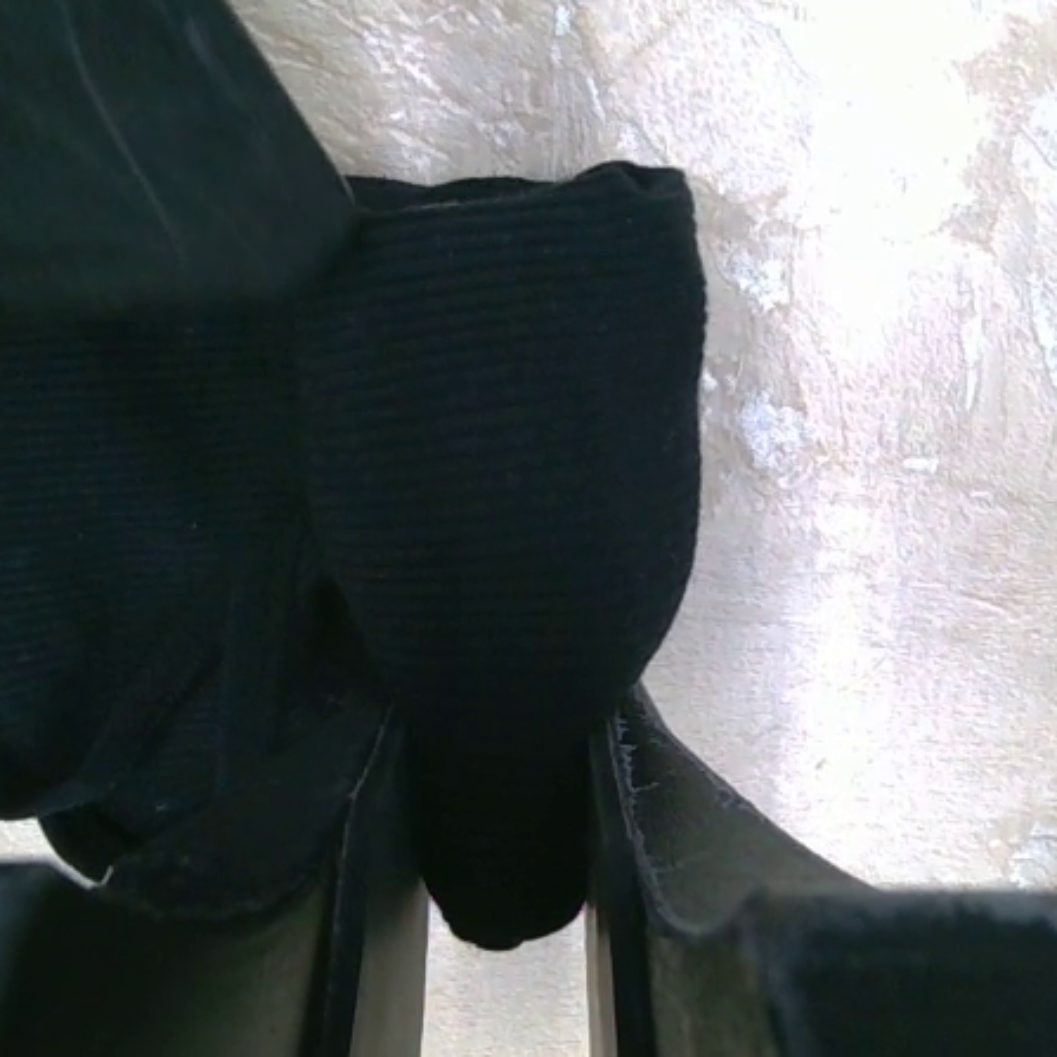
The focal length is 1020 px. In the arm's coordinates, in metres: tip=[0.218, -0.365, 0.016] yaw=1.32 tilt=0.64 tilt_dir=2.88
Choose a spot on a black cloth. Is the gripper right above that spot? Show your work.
Black cloth: pixel (105, 542)
Spot straight below the gripper: (516, 662)
Error right in the picture ≈ -0.056 m
Error up in the picture ≈ 0.019 m
Picture right, in the arm's axes = (cos(yaw), sin(yaw)) = (cos(1.32), sin(1.32)) = (0.248, 0.969)
Picture up, in the arm's axes = (-sin(yaw), cos(yaw)) = (-0.969, 0.248)
Move = error right · picture right + error up · picture up = -0.056 · (0.248, 0.969) + 0.019 · (-0.969, 0.248) = (-0.032, -0.050) m
Target = tip + move = (0.218, -0.365) + (-0.032, -0.050) = (0.186, -0.415) m
Length of the move = √((-0.032)² + (-0.050)²) = 0.059 m
Lined up (within 0.02 m)? 0.059 ≥ 0.02, so no
